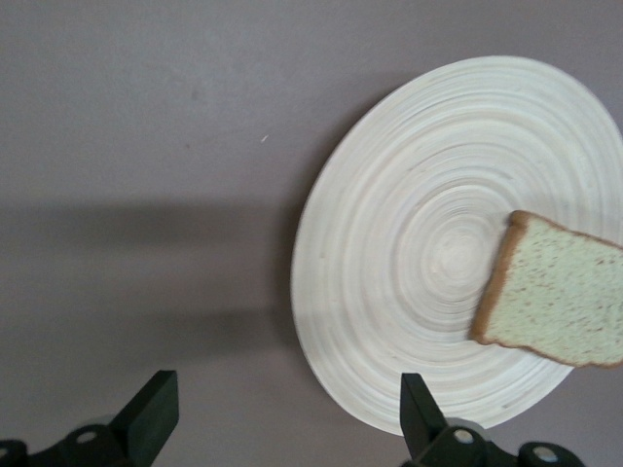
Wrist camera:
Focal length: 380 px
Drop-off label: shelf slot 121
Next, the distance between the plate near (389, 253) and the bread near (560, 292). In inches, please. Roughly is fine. 6 in.
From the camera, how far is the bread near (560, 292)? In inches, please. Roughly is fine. 12 in.
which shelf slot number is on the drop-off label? The label says shelf slot 121.
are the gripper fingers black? yes, both black
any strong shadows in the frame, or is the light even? uneven, soft dark shadows on the left
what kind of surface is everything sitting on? plain grey surface
